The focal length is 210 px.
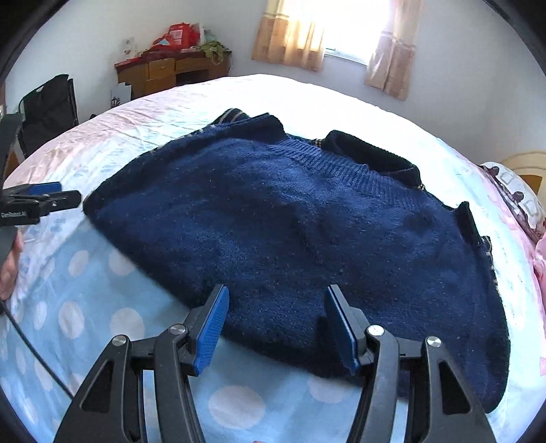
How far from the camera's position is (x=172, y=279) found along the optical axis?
0.125m

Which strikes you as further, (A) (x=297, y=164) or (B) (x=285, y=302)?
(A) (x=297, y=164)

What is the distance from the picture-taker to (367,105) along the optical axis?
844 millimetres

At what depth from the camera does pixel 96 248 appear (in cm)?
12.5

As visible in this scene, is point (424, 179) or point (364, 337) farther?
point (424, 179)

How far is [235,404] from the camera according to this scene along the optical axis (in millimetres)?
81

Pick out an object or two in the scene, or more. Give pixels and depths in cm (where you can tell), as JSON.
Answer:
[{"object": "curtained window", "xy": [334, 30]}, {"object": "wooden desk", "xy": [170, 73], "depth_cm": 124.0}, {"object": "dark navy knit sweater", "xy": [300, 218], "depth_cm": 16.5}]

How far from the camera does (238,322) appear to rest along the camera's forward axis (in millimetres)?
112

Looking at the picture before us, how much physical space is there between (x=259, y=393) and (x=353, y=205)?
168mm

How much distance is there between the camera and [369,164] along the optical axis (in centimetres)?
24.8

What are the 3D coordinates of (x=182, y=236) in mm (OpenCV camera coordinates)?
(-69, 1, 147)

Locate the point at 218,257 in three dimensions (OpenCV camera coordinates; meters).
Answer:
(-0.038, 0.016, 0.139)

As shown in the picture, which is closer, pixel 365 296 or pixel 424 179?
pixel 365 296

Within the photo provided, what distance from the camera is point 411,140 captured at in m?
0.509

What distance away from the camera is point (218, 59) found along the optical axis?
5.191ft

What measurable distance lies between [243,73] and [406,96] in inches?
66.88

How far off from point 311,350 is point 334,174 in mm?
182

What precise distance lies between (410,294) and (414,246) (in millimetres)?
54
